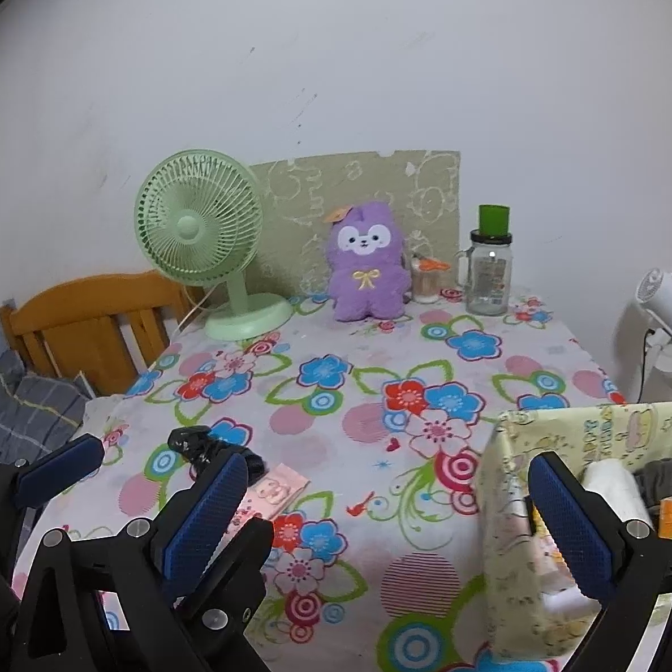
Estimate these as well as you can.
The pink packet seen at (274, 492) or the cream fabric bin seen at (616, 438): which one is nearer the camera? the cream fabric bin
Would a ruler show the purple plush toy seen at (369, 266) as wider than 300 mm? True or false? false
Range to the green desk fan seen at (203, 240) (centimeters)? 42.6 cm
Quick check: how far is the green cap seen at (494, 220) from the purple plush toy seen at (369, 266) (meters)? 0.218 m
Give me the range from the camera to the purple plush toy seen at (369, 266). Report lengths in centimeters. 56.0 cm
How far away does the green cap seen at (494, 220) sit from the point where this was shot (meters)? 0.506 m
